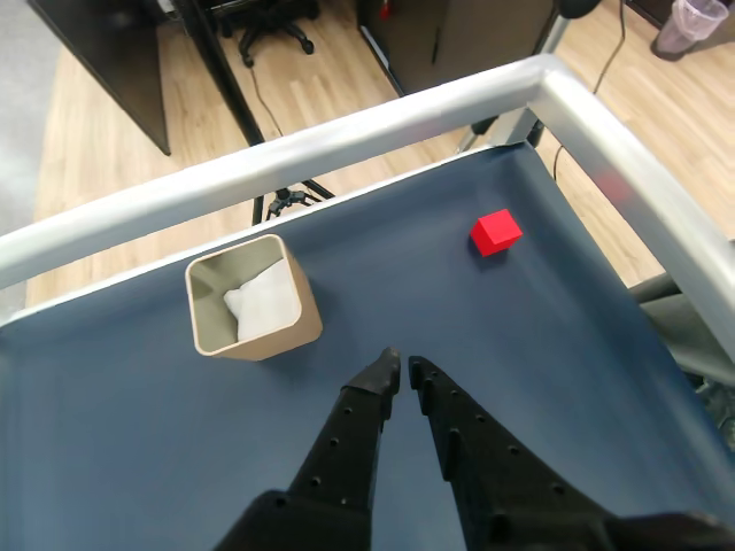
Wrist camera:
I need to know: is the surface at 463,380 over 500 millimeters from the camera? no
